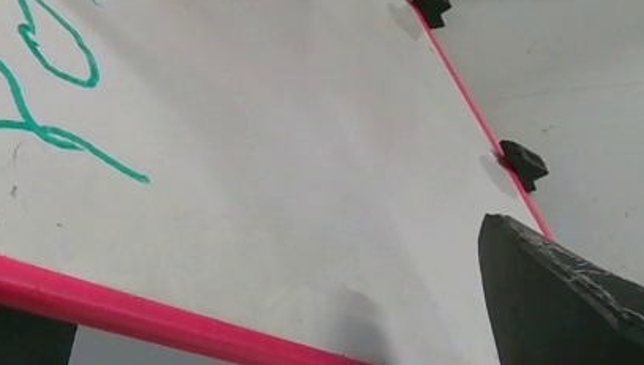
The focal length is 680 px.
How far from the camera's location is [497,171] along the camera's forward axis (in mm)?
353

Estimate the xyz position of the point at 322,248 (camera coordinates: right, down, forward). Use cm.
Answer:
(0.0, 1.8, 19.0)

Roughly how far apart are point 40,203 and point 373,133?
0.521ft

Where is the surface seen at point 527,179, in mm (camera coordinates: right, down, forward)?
(108, -2, 363)

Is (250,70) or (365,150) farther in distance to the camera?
(365,150)

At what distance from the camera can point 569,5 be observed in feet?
1.555

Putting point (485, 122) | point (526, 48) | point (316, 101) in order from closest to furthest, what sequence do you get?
point (316, 101)
point (485, 122)
point (526, 48)

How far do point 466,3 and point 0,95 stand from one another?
399 mm

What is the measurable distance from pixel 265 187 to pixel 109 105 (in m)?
0.049

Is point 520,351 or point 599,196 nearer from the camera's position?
point 520,351

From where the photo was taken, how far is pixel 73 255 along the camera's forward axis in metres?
0.124

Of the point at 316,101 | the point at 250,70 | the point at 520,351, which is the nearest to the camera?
the point at 520,351

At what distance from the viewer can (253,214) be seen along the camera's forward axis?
17.7 cm

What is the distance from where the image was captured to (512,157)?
36.0 centimetres

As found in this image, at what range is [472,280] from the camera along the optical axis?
0.246 m

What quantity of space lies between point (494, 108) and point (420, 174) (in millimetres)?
160

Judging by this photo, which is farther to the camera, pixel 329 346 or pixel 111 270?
pixel 329 346

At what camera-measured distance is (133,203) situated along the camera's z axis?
5.78 inches

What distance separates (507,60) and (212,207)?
0.324 m

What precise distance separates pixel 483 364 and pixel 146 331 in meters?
0.117

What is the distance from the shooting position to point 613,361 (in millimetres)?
90

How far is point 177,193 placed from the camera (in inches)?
6.31

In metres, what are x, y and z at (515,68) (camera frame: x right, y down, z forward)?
(0.123, -0.073, 0.437)
